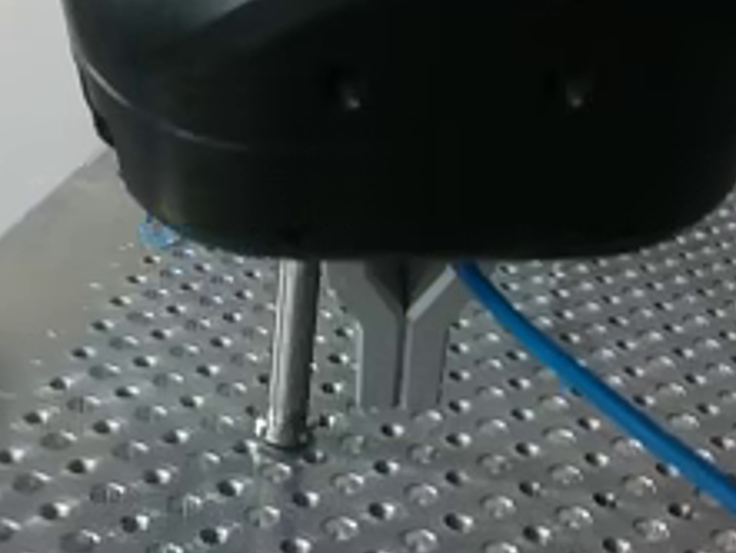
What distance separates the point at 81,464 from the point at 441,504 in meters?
0.097

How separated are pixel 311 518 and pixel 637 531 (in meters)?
0.088

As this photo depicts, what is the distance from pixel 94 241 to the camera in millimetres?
403

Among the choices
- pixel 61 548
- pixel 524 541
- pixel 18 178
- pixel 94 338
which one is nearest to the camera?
pixel 61 548

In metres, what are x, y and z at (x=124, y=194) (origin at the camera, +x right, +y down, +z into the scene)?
(-0.109, -0.037, 0.454)

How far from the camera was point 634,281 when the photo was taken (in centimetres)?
42.4

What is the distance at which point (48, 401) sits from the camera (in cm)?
29.0

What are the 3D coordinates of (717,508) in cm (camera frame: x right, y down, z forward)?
(9.6, 6.4, 27.9)

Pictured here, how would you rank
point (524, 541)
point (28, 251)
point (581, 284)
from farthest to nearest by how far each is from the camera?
point (581, 284) > point (28, 251) > point (524, 541)

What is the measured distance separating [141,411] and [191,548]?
65 millimetres

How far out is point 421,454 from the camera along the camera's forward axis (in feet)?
0.956

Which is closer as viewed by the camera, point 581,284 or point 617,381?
point 617,381

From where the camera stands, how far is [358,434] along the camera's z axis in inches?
11.55

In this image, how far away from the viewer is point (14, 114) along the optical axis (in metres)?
1.234

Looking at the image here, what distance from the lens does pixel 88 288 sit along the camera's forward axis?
14.32 inches

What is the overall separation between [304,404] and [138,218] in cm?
17.9

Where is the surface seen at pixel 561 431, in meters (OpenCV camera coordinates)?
(0.059, 0.047, 0.309)

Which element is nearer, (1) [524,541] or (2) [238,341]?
(1) [524,541]

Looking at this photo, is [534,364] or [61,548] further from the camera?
[534,364]

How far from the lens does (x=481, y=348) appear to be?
0.353m

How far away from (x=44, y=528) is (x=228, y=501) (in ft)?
0.150

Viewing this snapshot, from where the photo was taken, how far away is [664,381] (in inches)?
13.58

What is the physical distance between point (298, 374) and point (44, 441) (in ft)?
0.237
